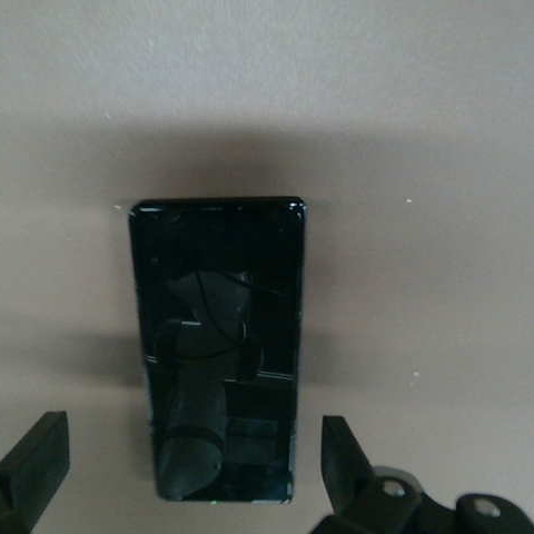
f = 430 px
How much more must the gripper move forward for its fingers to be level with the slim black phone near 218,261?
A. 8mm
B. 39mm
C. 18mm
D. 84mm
C
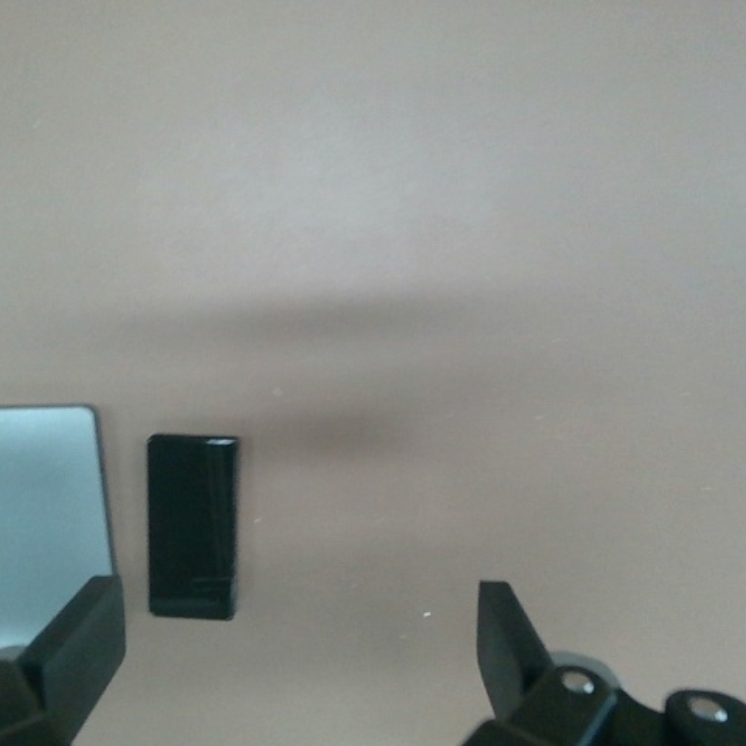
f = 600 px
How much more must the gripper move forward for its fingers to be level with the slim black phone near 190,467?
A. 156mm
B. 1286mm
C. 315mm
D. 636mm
C
